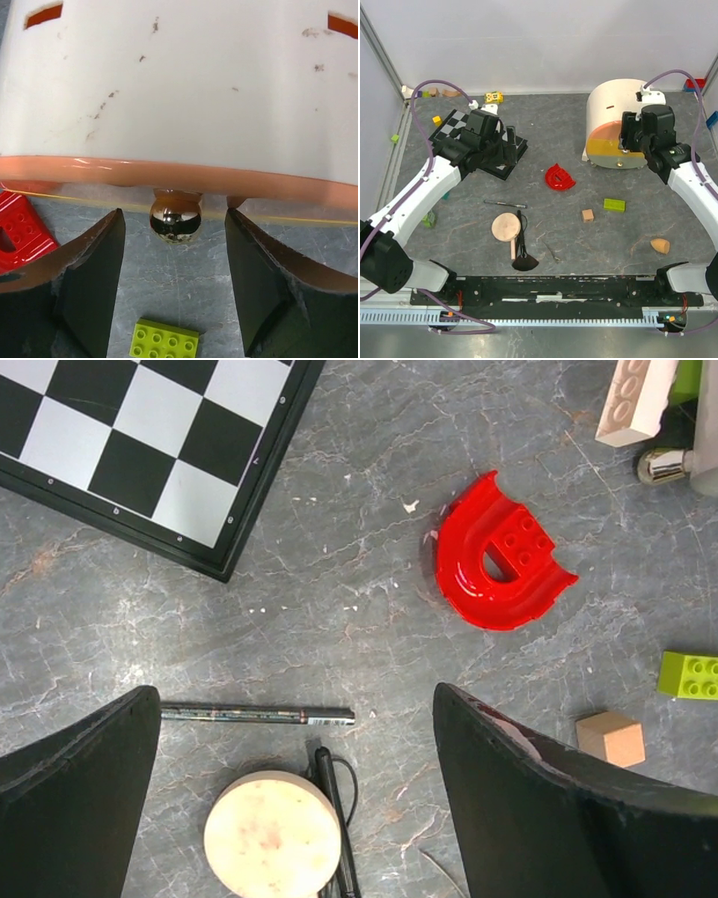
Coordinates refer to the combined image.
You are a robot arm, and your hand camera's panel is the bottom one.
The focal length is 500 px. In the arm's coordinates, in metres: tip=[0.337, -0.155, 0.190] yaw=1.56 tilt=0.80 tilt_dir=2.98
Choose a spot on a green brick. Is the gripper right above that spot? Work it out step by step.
Green brick: at (709, 676)
Where the gripper would land: (255, 636)
Offset right in the image ~ 0.328 m
Offset up in the image ~ -0.036 m
Image right, in the arm's axes = (cos(yaw), sin(yaw)) = (cos(1.56), sin(1.56)) = (0.011, 1.000)
Image up, in the arm's axes = (-sin(yaw), cos(yaw)) = (-1.000, 0.011)
Move = offset right * image right + offset up * image up = 0.328 * (0.011, 1.000) + (-0.036) * (-1.000, 0.011) = (0.040, 0.328) m
New position = tip + move = (0.337, -0.155) + (0.040, 0.328) = (0.377, 0.173) m
Length of the move = sqrt(0.040**2 + 0.328**2) = 0.330 m
Lined up (within 0.02 m)? 0.330 >= 0.02, so no
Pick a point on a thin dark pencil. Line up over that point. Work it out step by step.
Thin dark pencil: at (255, 716)
Where the gripper would land: (255, 636)
Offset right in the image ~ -0.001 m
Offset up in the image ~ -0.051 m
Image right, in the arm's axes = (cos(yaw), sin(yaw)) = (cos(1.56), sin(1.56)) = (0.011, 1.000)
Image up, in the arm's axes = (-sin(yaw), cos(yaw)) = (-1.000, 0.011)
Move = offset right * image right + offset up * image up = -0.001 * (0.011, 1.000) + (-0.051) * (-1.000, 0.011) = (0.051, -0.002) m
New position = tip + move = (0.337, -0.155) + (0.051, -0.002) = (0.388, -0.157) m
Length of the move = sqrt(0.051**2 + (-0.002)**2) = 0.051 m
Lined up to begin with (within 0.02 m)? 0.051 >= 0.02, so no
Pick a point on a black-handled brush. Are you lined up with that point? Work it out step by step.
Black-handled brush: at (337, 816)
Where the gripper would land: (255, 636)
Offset right in the image ~ 0.051 m
Offset up in the image ~ -0.121 m
Image right, in the arm's axes = (cos(yaw), sin(yaw)) = (cos(1.56), sin(1.56)) = (0.011, 1.000)
Image up, in the arm's axes = (-sin(yaw), cos(yaw)) = (-1.000, 0.011)
Move = offset right * image right + offset up * image up = 0.051 * (0.011, 1.000) + (-0.121) * (-1.000, 0.011) = (0.122, 0.050) m
New position = tip + move = (0.337, -0.155) + (0.122, 0.050) = (0.459, -0.105) m
Length of the move = sqrt(0.122**2 + 0.050**2) = 0.132 m
Lined up (within 0.02 m)? 0.132 >= 0.02, so no
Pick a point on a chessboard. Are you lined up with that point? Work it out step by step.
Chessboard: at (90, 435)
Where the gripper would land: (255, 636)
Offset right in the image ~ -0.086 m
Offset up in the image ~ 0.111 m
Image right, in the arm's axes = (cos(yaw), sin(yaw)) = (cos(1.56), sin(1.56)) = (0.011, 1.000)
Image up, in the arm's axes = (-sin(yaw), cos(yaw)) = (-1.000, 0.011)
Move = offset right * image right + offset up * image up = -0.086 * (0.011, 1.000) + 0.111 * (-1.000, 0.011) = (-0.112, -0.085) m
New position = tip + move = (0.337, -0.155) + (-0.112, -0.085) = (0.225, -0.240) m
Length of the move = sqrt((-0.112)**2 + (-0.085)**2) = 0.141 m
Lined up (within 0.02 m)? 0.141 >= 0.02, so no
